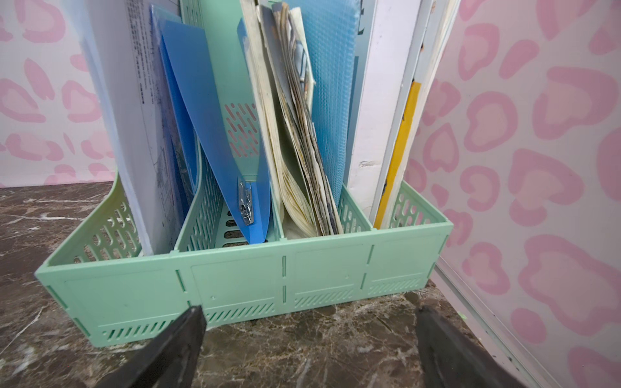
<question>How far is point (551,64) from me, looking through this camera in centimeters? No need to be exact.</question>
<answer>approx. 22 centimeters</answer>
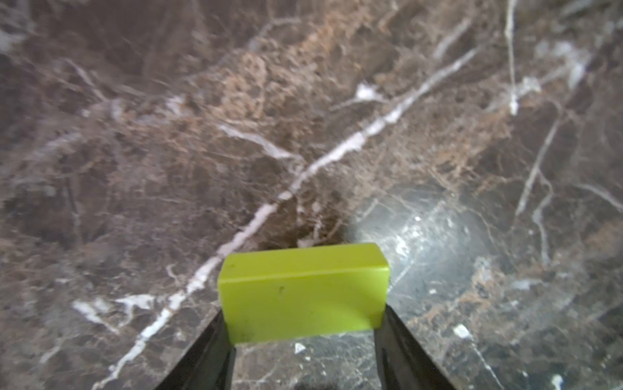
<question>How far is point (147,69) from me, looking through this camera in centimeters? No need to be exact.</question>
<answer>approx. 9 centimeters</answer>
